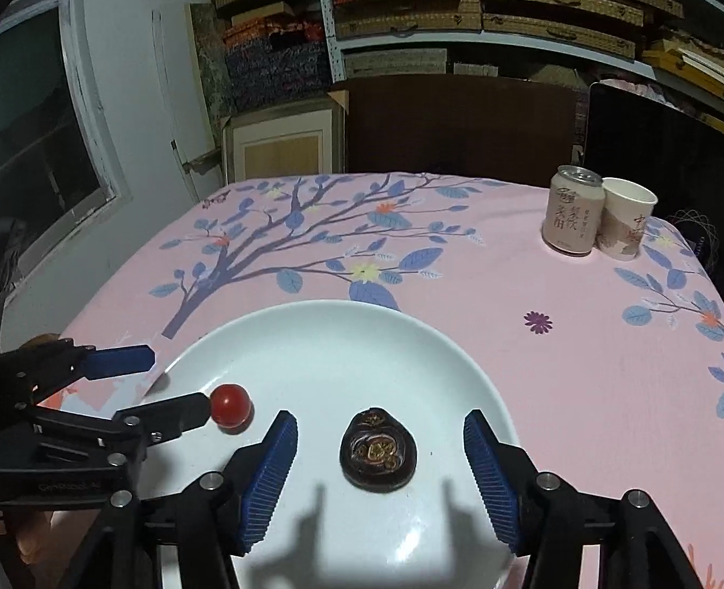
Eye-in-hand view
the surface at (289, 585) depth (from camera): 12.5 cm
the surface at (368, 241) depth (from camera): 38.1 cm
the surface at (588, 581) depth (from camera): 9.6 cm
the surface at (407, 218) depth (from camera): 40.8 cm
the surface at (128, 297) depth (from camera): 37.0 cm
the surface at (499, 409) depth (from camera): 16.5 cm
